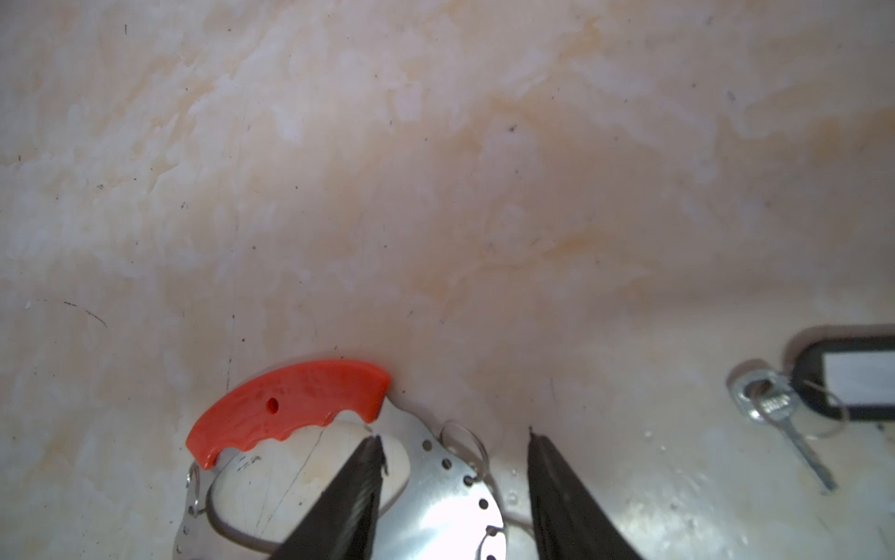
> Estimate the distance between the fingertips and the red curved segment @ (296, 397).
About 8.5 centimetres from the red curved segment @ (296, 397).
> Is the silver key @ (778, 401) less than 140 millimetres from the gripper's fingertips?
Yes
